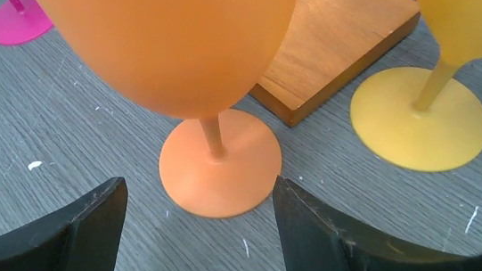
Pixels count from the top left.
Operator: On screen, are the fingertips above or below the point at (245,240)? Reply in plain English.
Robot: The fingertips appear above the point at (245,240) in the photo.
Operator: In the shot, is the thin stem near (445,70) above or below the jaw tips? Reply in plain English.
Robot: The thin stem near (445,70) appears above the jaw tips in the shot.
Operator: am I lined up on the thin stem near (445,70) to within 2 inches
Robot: no
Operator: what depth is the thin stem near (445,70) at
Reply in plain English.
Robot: Depth: 6.7 inches.
